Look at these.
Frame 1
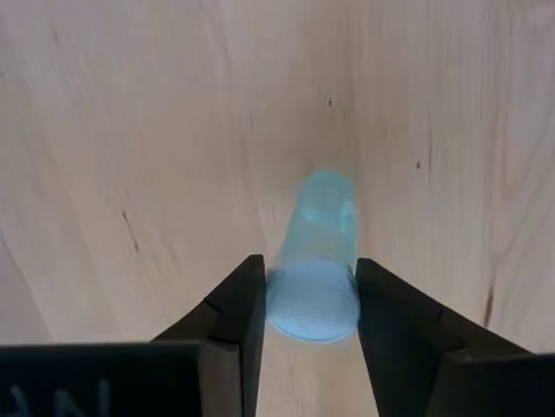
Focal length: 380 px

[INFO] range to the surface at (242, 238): 176mm
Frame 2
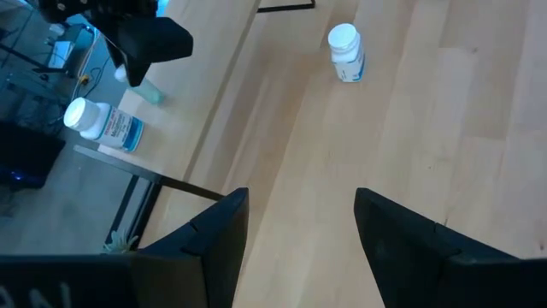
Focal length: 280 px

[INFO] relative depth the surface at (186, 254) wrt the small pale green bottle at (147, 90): -330mm
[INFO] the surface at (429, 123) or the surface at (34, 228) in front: The surface at (429, 123)
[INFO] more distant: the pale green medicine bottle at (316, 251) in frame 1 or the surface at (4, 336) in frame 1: The surface at (4, 336) in frame 1
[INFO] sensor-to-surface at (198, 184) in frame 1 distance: 170mm
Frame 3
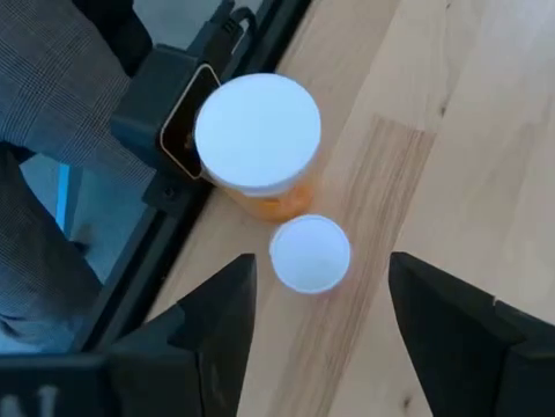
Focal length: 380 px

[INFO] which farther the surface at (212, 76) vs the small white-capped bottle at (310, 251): The surface at (212, 76)
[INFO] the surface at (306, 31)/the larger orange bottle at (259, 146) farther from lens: The surface at (306, 31)
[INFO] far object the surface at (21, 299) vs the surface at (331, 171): The surface at (21, 299)
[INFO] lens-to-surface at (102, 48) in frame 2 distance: 2842mm
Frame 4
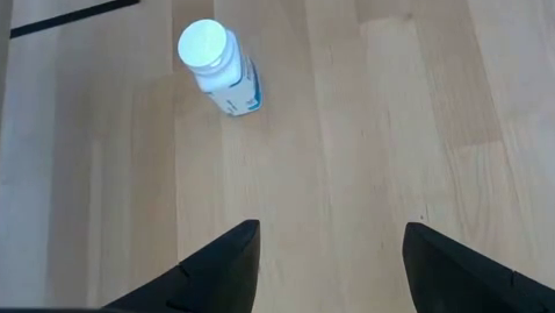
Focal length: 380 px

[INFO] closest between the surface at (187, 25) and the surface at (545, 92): The surface at (545, 92)
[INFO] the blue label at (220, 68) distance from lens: 283mm
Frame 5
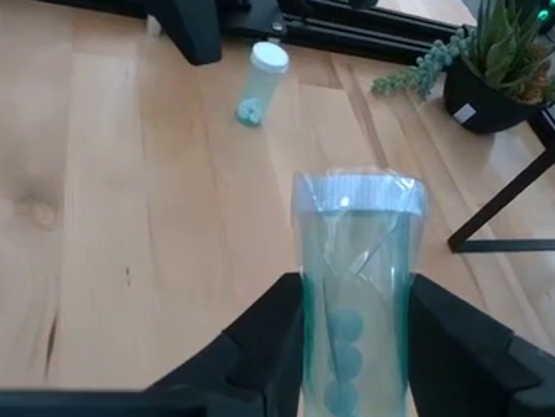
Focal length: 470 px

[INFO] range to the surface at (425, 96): 494mm
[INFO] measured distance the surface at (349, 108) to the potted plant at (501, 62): 143mm
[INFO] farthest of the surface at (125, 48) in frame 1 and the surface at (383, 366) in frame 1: The surface at (125, 48) in frame 1
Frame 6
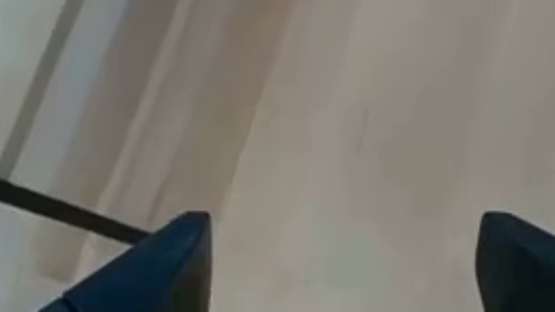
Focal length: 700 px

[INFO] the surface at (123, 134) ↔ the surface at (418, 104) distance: 213mm
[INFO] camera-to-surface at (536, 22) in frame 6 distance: 404mm
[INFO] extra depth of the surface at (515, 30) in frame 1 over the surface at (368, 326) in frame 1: 39mm
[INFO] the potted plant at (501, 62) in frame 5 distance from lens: 415mm
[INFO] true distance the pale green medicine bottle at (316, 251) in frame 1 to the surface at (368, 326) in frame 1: 23mm
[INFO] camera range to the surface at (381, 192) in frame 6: 413mm
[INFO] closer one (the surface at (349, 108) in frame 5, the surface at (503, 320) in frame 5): The surface at (503, 320) in frame 5
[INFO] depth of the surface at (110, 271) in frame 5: 270mm
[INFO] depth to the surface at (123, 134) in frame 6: 501mm
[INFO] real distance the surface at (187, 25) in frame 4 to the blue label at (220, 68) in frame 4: 145mm
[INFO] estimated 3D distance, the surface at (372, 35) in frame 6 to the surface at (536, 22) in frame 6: 99mm
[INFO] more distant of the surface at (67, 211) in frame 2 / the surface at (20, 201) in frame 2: The surface at (20, 201) in frame 2
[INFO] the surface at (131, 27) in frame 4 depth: 420mm
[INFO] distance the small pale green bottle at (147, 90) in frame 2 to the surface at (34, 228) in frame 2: 2706mm
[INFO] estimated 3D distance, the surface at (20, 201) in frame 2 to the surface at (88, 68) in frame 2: 1429mm
